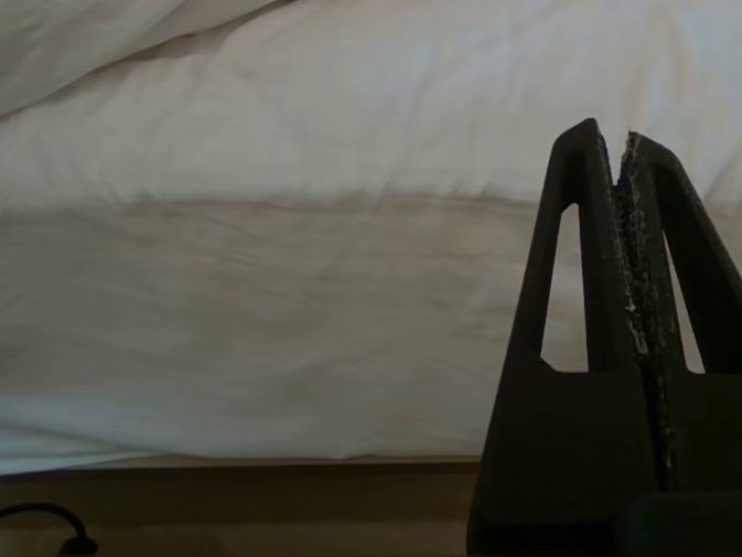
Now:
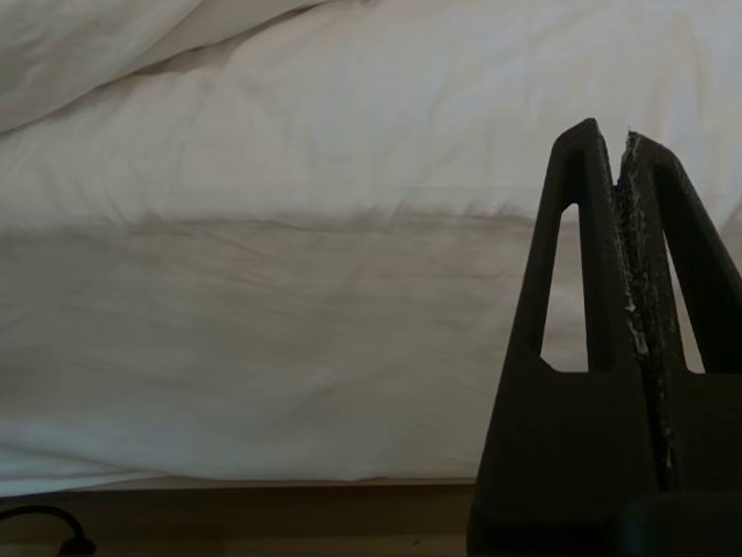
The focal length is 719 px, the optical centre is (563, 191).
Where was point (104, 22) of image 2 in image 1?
[100, 9]
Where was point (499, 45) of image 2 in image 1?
[484, 34]
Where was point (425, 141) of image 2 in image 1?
[411, 125]
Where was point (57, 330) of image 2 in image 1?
[54, 309]
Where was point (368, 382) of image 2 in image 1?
[357, 360]
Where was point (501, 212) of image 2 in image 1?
[484, 193]
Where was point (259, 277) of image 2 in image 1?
[251, 257]
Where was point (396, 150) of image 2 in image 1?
[383, 134]
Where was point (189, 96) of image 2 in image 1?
[182, 81]
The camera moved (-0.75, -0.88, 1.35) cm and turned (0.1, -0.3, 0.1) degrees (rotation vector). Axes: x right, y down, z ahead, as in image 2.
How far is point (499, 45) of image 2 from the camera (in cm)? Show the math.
Same point in image 1: (484, 34)
Lens distortion: small
Corrected for the turn = (484, 34) rotated by (-0.1, 0.3, -0.1) degrees = (488, 36)
Disparity in x = 488 - 499 = -11 px
Pixels from centre = 488 - 563 = -75 px
Depth = (focal length · move right - pixels from centre · move ahead) / disparity = (719 · (-0.75) - (-75) · 1.35) / (-11) = (-539.25 - (-101.25)) / (-11) = -438 / (-11) = 39.8 cm
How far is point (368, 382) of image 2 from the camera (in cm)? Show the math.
Same point in image 1: (357, 360)
Lens distortion: small
Corrected for the turn = (357, 360) rotated by (-0.1, 0.3, -0.1) degrees = (361, 361)
Disparity in y = 361 - 382 = -21 px
Pixels from centre = 361 - 191 = 170 px
Depth = (focal length · move down - pixels from centre · move ahead) / disparity = (719 · (-0.88) - 170 · 1.35) / (-21) = (-632.72 - 229.5) / (-21) = -862.22 / (-21) = 41.1 cm
